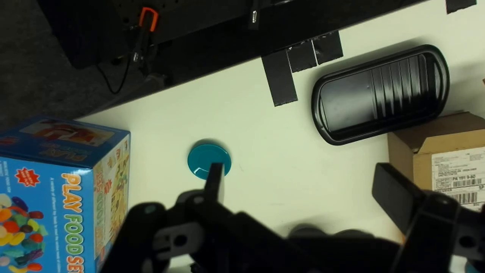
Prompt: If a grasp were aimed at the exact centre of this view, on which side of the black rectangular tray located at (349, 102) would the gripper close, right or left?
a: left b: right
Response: a

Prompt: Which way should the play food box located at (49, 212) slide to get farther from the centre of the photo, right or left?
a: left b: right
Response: a

